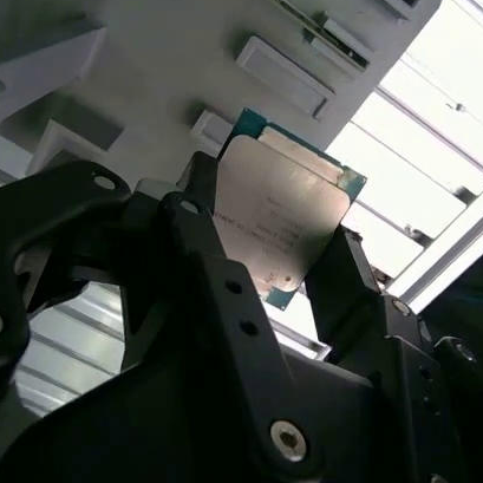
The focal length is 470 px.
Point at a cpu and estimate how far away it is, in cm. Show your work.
Pixel: (285, 208)
Edges: (215, 179), (325, 245)
Size in pixels = sqrt((325 - 215)**2 + (245 - 179)**2) = 128 px
Actual size ~ 4.0 cm
Distance = focal length * actual size / size in pixels = 470 * 4.0 / 128 = 14.7 cm
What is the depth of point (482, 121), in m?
0.28
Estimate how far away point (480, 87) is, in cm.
27.0
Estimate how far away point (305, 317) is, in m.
0.35
